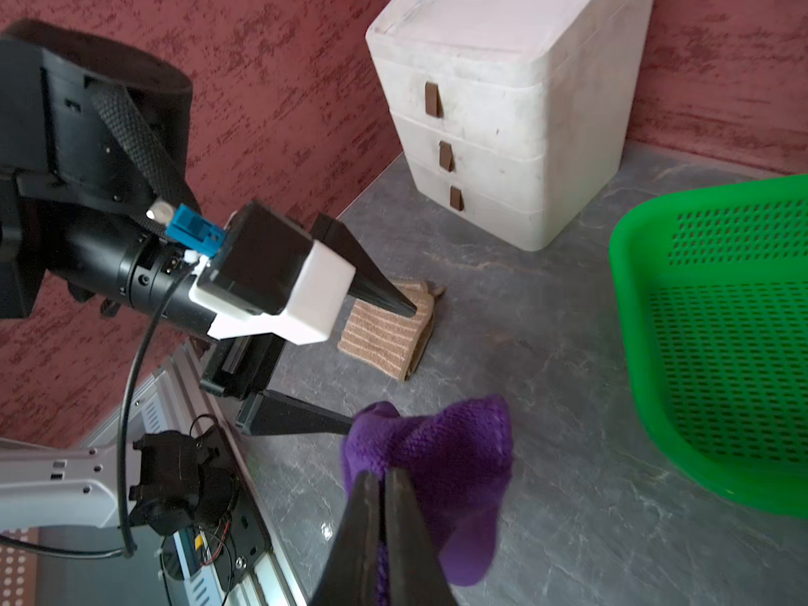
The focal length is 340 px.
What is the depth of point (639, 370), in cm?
28.9
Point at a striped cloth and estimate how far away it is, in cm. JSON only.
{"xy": [382, 338], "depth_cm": 49.0}
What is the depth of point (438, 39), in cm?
37.8
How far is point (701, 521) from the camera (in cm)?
29.7
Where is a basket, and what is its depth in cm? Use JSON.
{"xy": [741, 266], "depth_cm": 37.5}
